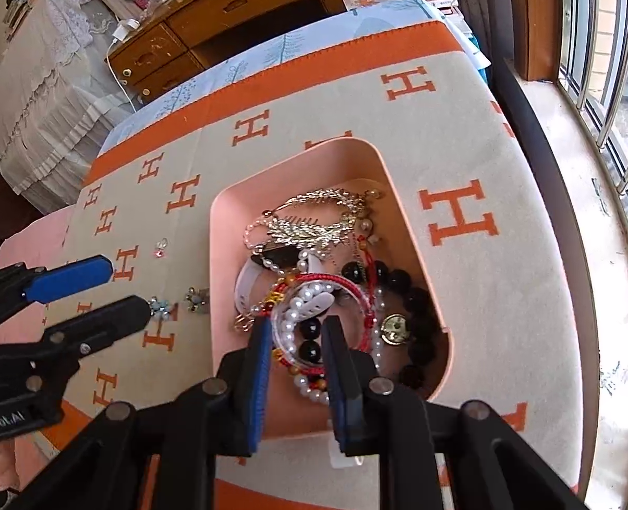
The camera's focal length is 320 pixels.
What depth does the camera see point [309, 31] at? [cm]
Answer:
~38.7cm
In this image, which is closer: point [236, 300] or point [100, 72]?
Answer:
point [236, 300]
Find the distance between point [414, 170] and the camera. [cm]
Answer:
~22.5cm
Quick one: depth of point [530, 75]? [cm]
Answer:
~57.9cm
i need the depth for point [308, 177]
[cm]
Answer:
~23.4cm
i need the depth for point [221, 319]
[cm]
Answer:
~19.4cm
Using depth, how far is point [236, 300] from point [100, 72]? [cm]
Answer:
~137.9cm
